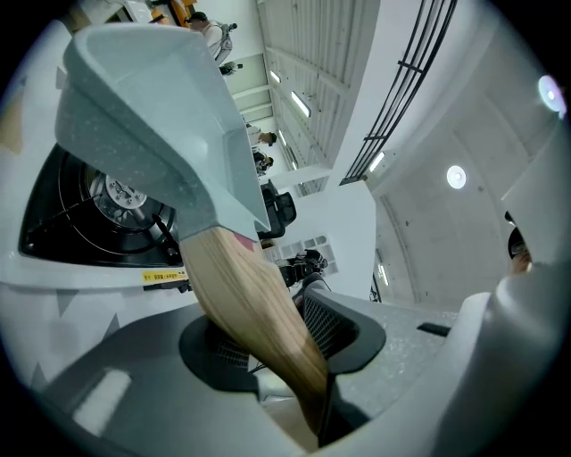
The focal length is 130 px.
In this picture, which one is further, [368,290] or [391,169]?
[391,169]

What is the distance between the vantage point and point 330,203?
3458 millimetres

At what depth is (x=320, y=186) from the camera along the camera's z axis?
3.688m

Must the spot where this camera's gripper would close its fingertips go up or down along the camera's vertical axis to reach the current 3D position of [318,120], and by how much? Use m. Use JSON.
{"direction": "up", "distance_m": 2.668}

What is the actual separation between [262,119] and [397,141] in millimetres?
5056

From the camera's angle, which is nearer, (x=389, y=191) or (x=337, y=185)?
(x=337, y=185)

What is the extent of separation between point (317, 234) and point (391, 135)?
2913mm

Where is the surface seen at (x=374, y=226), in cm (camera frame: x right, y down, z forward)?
(246.5, -0.2, 330.5)

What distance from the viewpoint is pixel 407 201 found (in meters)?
3.855

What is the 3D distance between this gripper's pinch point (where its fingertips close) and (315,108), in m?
3.892

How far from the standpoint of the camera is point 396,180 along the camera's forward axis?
13.246 feet

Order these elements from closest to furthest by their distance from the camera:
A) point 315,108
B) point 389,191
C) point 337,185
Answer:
point 315,108 < point 337,185 < point 389,191

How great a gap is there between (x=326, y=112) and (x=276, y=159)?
2.697 metres

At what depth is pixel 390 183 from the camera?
4.294 m

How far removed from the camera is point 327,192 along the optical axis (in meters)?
3.546

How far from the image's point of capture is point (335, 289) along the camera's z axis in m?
2.905

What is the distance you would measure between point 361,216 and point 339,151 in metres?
1.976

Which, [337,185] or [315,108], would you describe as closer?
[315,108]

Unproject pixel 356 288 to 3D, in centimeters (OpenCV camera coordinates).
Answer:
(178.9, 155.6, 294.7)

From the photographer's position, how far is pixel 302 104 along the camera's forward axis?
246.8 cm

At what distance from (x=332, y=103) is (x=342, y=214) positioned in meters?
2.544

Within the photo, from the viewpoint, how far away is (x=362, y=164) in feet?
10.081

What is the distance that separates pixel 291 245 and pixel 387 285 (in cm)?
540.7

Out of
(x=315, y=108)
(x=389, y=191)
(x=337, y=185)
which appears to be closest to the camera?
(x=315, y=108)

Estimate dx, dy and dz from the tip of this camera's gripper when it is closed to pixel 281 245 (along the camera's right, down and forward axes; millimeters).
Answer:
(-79, 410, 3043)

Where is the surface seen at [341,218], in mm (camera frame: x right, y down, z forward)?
(1473, -211, 3339)
